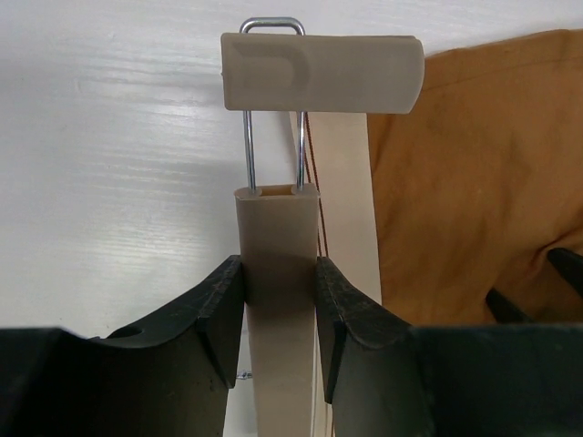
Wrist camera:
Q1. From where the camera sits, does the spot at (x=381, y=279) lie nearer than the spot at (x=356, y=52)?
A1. No

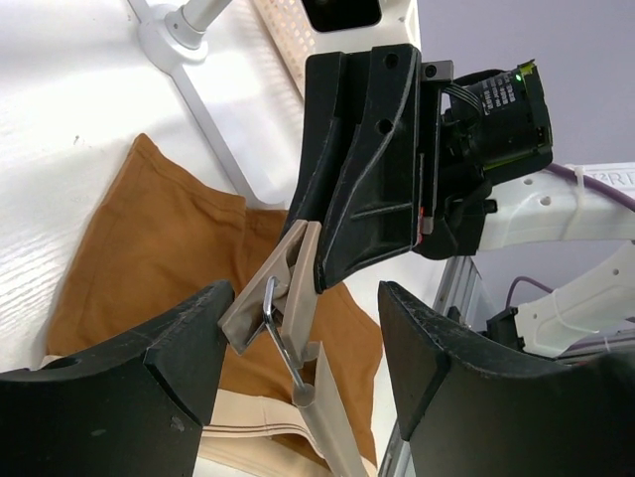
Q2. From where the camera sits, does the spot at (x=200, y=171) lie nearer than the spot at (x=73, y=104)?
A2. No

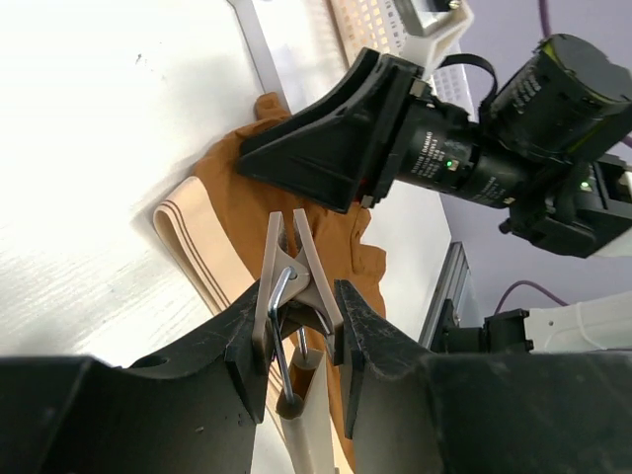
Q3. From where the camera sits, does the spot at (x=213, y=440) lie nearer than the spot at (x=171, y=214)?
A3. Yes

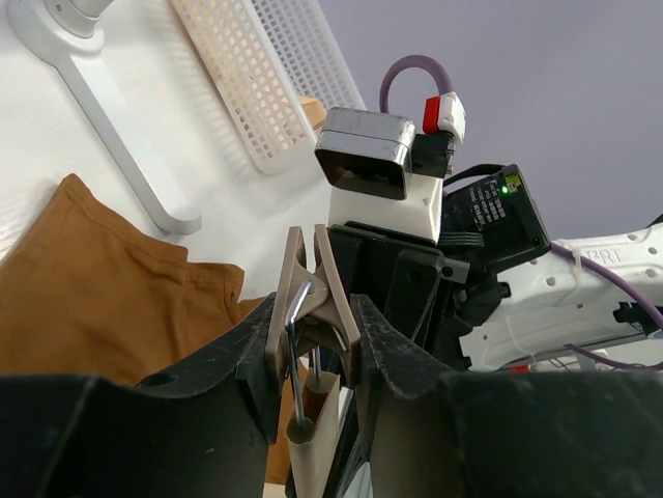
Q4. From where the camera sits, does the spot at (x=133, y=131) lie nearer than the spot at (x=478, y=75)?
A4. Yes

